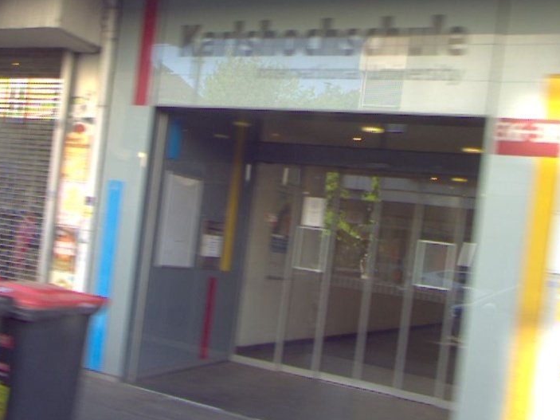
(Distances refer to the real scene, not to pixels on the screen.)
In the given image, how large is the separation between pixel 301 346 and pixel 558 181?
610 centimetres

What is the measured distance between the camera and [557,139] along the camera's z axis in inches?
220

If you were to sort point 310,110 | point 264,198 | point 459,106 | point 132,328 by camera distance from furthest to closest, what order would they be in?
1. point 264,198
2. point 132,328
3. point 310,110
4. point 459,106

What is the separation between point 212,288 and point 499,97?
364cm

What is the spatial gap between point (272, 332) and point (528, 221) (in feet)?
17.0

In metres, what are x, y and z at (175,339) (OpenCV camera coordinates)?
(-1.03, 1.23, 7.62)

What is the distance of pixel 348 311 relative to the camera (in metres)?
12.8

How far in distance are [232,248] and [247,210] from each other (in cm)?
50

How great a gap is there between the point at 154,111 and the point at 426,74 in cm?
238

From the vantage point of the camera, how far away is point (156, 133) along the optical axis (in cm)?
701

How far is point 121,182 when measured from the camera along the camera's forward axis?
23.0 feet

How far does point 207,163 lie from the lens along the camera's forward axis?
7.83m

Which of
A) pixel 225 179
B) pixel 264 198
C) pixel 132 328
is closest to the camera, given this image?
pixel 132 328

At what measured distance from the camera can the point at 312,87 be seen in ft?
20.8

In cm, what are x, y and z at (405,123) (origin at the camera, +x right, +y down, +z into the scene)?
(97, -65, 642)

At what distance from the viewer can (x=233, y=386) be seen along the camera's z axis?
7.45 m

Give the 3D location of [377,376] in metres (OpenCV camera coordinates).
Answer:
(1.12, 1.89, 9.39)

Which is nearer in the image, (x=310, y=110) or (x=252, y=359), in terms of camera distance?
(x=310, y=110)

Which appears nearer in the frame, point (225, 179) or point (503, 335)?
point (503, 335)

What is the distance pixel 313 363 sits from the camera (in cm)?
962

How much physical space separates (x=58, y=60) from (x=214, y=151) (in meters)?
1.77

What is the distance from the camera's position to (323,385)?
27.1 ft

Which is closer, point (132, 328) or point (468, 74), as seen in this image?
point (468, 74)
